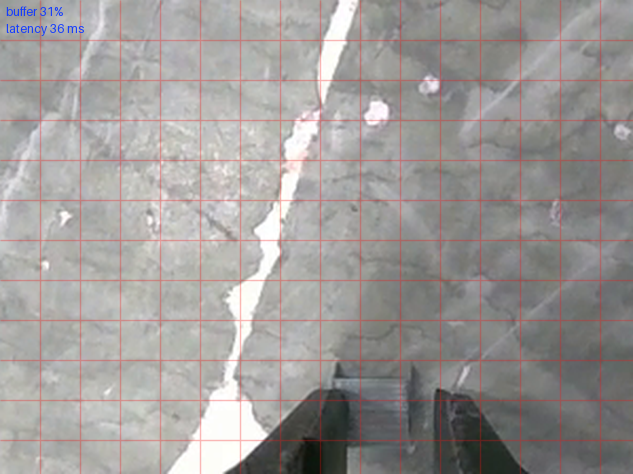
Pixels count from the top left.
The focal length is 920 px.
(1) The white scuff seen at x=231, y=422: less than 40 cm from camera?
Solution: yes
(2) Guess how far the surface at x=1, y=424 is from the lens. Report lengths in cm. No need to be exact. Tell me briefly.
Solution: Roughly 17 cm.
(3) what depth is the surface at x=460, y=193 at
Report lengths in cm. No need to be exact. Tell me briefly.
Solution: The depth is 14 cm.
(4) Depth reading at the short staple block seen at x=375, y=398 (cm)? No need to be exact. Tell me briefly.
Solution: About 15 cm.
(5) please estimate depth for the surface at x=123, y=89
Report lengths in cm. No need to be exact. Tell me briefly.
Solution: Somewhere near 14 cm.
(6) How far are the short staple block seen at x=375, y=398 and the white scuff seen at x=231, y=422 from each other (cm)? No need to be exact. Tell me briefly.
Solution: 3 cm or so.
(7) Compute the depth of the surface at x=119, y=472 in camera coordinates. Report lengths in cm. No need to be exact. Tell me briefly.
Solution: It's about 17 cm away.
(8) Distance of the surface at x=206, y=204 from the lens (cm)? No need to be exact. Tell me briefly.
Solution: About 15 cm.
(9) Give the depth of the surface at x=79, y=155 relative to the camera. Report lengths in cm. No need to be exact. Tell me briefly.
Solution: Somewhere near 15 cm.
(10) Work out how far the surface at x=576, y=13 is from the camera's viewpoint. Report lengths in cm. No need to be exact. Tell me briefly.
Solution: It's 13 cm away.
